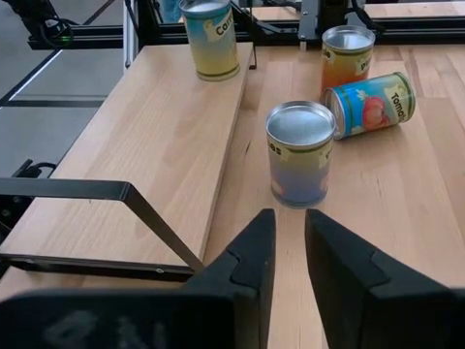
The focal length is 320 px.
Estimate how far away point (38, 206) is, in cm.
32.7
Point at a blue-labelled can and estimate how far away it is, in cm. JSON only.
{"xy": [299, 120], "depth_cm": 30.9}
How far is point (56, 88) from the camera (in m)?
2.087
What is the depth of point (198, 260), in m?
0.268
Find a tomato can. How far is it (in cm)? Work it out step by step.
Pixel: (371, 105)
Opposite edges: (363, 81), (375, 129)
Size in pixels = √((375 - 363)² + (129 - 81)²) = 49 px
Physical size ≈ 6.2 cm
Depth = focal length × physical size / size in pixels = 320 × 6.2 / 49 = 40.5 cm
